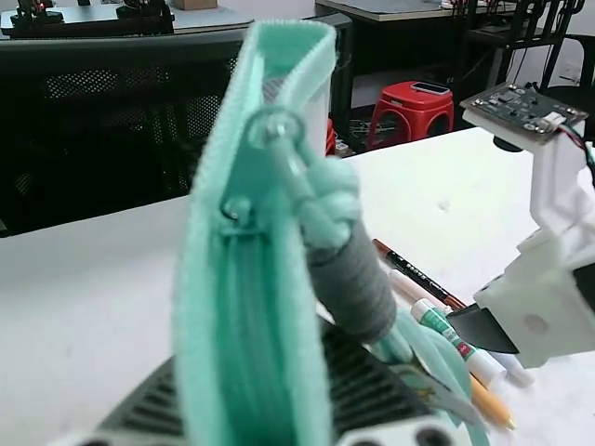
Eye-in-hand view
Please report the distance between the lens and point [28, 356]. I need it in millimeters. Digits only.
340

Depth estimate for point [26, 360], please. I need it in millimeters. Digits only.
337

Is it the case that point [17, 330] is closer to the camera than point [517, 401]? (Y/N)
N

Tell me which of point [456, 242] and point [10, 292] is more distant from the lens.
point [456, 242]

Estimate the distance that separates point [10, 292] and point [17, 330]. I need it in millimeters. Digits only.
58

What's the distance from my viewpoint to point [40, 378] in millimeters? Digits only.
323

